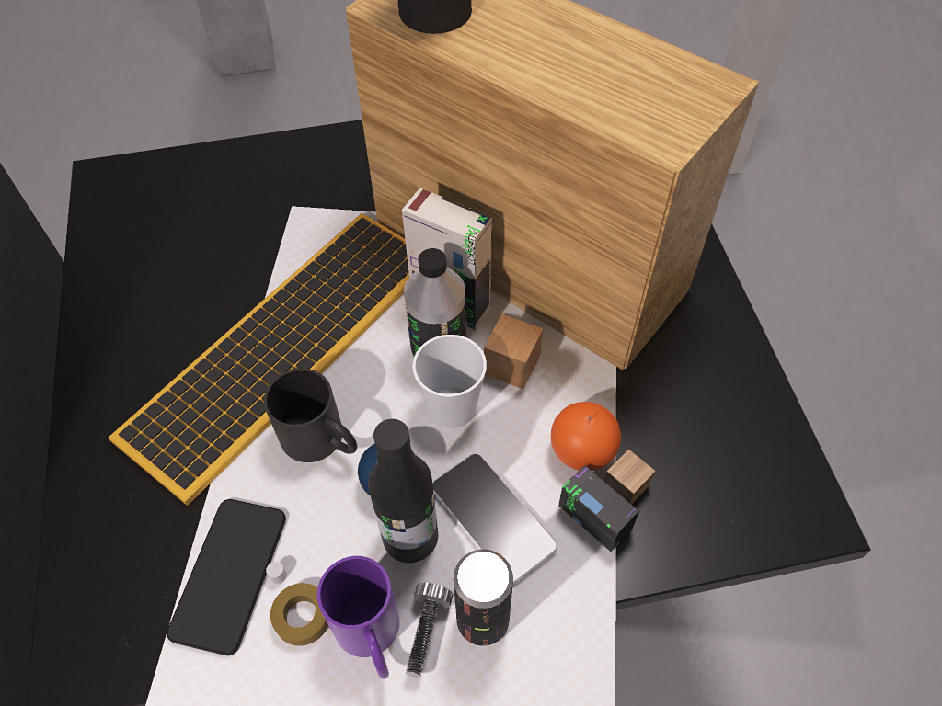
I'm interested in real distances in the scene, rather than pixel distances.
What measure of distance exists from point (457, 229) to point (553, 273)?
130mm

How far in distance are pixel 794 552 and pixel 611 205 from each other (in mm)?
415

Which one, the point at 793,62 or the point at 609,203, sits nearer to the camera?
the point at 609,203

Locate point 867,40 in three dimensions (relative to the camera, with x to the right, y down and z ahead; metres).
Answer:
(1.200, -0.944, 2.528)

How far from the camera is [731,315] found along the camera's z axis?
1.06m

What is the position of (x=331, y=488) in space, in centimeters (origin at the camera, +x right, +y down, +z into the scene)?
(-15.5, 15.1, 92.8)

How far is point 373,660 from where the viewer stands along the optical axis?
0.75 meters

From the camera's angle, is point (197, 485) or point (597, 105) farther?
point (197, 485)

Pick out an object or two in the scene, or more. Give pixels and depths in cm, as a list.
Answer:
- mug [357,603]: 85.3 cm

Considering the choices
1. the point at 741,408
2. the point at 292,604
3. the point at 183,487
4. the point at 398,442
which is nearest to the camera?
the point at 398,442

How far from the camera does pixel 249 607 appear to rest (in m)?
0.85

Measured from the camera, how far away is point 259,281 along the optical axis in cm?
109.3

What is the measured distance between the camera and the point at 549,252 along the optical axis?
93.9cm

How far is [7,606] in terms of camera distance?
1008mm

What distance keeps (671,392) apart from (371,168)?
46.5 cm

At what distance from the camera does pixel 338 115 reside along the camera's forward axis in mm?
2366

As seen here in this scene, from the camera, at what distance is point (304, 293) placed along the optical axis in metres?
1.06

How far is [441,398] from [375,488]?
0.16m
